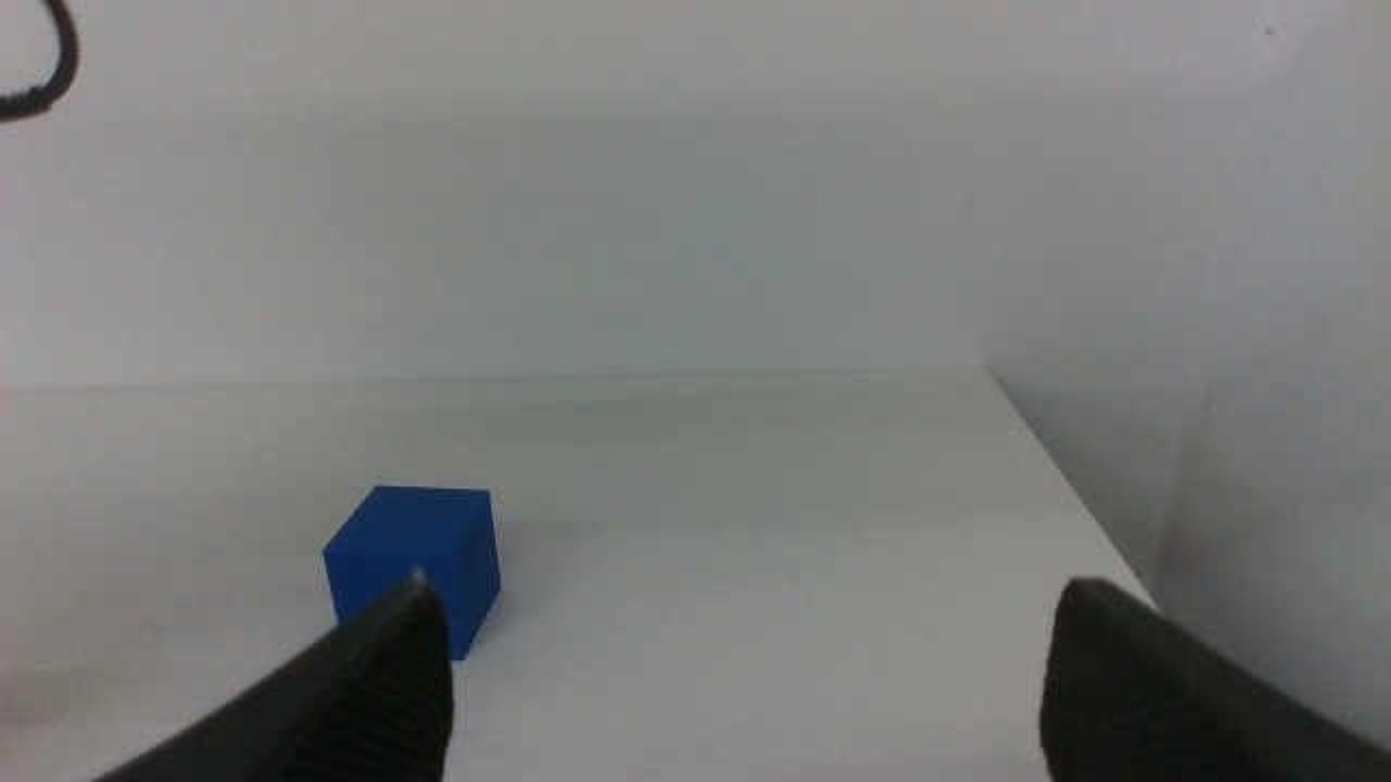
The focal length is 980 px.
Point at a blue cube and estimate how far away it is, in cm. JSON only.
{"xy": [418, 531], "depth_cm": 39.4}
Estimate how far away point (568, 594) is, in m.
0.44
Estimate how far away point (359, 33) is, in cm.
56.7
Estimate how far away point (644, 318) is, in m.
0.65
